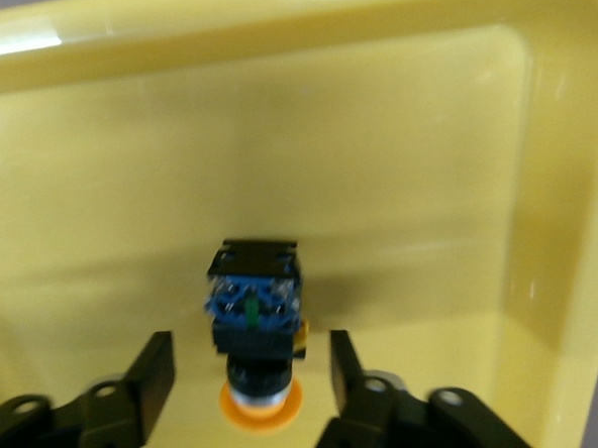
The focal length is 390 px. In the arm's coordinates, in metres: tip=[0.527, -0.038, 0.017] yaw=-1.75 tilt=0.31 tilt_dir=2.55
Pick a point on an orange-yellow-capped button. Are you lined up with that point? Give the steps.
Orange-yellow-capped button: at (254, 302)
Spot straight below the gripper: (251, 349)
Gap right in the image ≈ 0.003 m
Gap up in the image ≈ 0.028 m
Image right, in the arm's axes = (cos(yaw), sin(yaw)) = (cos(-1.75), sin(-1.75)) = (-0.178, -0.984)
Image up, in the arm's axes = (-sin(yaw), cos(yaw)) = (0.984, -0.178)
Move = gap right * image right + gap up * image up = 0.003 * (-0.178, -0.984) + 0.028 * (0.984, -0.178) = (0.027, -0.008) m
Goal = tip + move = (0.527, -0.038) + (0.027, -0.008) = (0.554, -0.046) m
Distance to move = sqrt(0.027^2 + (-0.008)^2) = 0.028 m
Lined up (within 0.02 m)? 0.028 >= 0.02, so no
